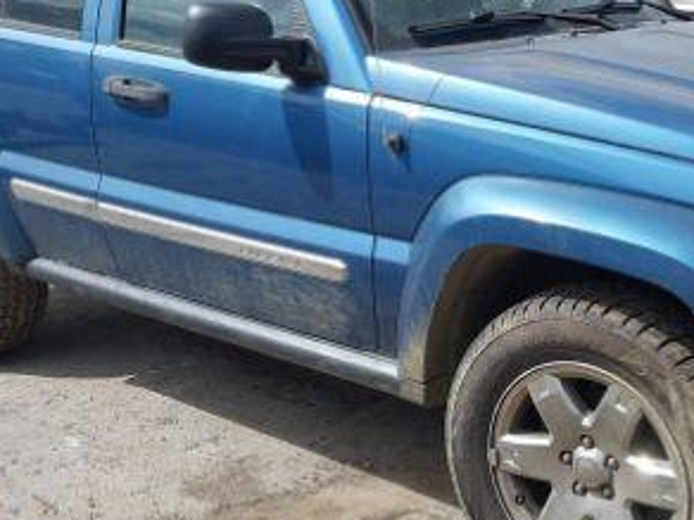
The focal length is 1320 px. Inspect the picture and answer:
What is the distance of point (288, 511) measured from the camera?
407cm

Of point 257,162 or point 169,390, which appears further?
point 169,390

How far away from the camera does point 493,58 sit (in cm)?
357

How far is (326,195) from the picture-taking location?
370 centimetres

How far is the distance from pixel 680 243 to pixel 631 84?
1.91ft

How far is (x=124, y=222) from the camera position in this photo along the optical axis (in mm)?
4336

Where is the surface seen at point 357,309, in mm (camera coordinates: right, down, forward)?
(32, 138, 3724)

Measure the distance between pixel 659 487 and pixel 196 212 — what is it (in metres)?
1.68

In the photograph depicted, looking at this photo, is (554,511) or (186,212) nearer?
(554,511)

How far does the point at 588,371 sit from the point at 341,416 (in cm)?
172

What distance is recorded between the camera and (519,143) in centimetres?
323

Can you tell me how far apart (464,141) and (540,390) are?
0.66 m

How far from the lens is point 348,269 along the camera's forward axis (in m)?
3.68

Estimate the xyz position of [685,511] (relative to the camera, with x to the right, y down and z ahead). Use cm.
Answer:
(80, 59, 308)

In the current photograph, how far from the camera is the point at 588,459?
3237 millimetres

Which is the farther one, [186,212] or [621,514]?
[186,212]

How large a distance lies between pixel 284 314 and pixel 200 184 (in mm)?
473

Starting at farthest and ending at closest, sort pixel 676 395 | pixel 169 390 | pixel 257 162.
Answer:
pixel 169 390
pixel 257 162
pixel 676 395

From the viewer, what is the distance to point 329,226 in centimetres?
371

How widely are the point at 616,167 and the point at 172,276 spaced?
1.73 meters

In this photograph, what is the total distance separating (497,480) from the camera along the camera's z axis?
3.45 meters

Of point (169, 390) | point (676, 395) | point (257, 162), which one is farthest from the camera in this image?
point (169, 390)

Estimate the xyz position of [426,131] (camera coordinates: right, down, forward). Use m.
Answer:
(0.21, -0.33, 3.42)
